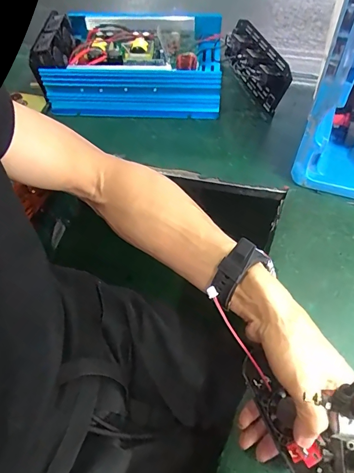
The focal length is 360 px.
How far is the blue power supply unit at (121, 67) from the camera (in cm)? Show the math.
Edge pixels: (36, 68), (221, 71)
True size ≈ 32.9 cm
Apparent size = √((221 - 36)² + (71 - 68)²) = 185 px
Distance = focal length × true size / apparent size = 360 × 32.9 / 185 = 64.0 cm
